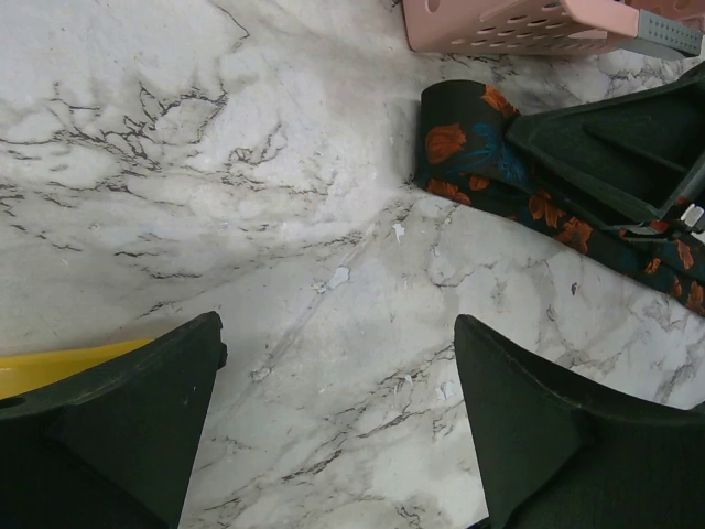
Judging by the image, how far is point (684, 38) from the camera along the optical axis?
19.4cm

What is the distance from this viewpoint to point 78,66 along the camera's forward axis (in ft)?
0.448

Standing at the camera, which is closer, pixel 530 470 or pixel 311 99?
pixel 530 470

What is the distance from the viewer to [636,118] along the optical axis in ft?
0.667

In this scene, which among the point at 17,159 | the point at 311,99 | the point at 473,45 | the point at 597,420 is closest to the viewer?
the point at 597,420

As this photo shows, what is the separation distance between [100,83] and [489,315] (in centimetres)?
22.1

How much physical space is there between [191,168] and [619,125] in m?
0.196

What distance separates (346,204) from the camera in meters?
0.197

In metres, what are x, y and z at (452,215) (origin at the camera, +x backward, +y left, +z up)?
(-0.237, -0.053, 0.030)

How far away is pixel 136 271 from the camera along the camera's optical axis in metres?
0.149

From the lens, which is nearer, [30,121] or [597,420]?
[597,420]

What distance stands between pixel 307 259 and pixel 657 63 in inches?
15.19

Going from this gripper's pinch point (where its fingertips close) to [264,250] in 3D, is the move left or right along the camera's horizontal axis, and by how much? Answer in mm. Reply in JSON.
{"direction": "left", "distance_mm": 30}

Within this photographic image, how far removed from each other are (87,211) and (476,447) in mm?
142

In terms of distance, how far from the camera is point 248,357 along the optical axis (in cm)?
17.4

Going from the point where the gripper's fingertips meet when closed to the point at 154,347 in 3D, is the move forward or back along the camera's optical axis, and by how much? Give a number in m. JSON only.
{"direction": "back", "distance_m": 0.039}

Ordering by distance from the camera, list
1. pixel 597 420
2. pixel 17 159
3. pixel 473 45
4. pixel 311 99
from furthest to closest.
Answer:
pixel 473 45 → pixel 311 99 → pixel 17 159 → pixel 597 420

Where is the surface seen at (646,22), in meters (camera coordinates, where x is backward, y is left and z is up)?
(-0.182, -0.123, 0.105)

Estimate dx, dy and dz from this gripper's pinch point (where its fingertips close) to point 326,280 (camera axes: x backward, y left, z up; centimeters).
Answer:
(-4.4, 0.6, 1.4)

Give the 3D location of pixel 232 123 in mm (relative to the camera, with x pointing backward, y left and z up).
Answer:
(-166, 47, 56)

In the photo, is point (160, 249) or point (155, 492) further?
point (160, 249)

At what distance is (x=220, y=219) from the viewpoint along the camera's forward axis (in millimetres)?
165

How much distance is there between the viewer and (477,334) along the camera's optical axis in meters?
0.122

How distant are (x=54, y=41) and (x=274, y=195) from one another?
85 millimetres

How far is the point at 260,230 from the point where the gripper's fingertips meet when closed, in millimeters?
53

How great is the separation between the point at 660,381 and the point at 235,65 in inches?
18.02

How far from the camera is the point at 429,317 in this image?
0.230m
